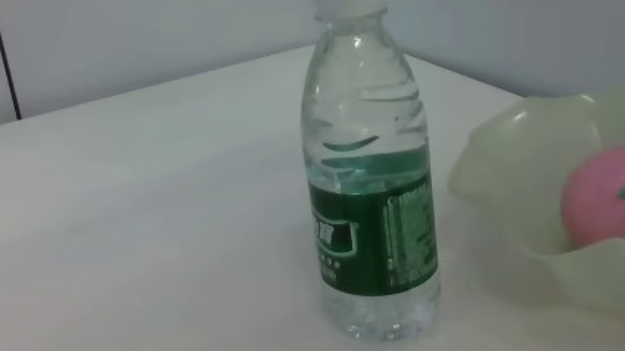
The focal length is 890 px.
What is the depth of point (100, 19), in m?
0.855
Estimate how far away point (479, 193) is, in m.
0.466
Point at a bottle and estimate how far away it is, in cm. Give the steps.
Location: (372, 170)
Edges: (304, 160), (427, 149)
Apparent size = sqrt((427 - 304)**2 + (160 - 149)**2) = 123 px
Physical size ~ 5.8 cm
Distance = focal length * physical size / apparent size = 890 * 5.8 / 123 = 42.0 cm
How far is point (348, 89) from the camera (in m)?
0.400
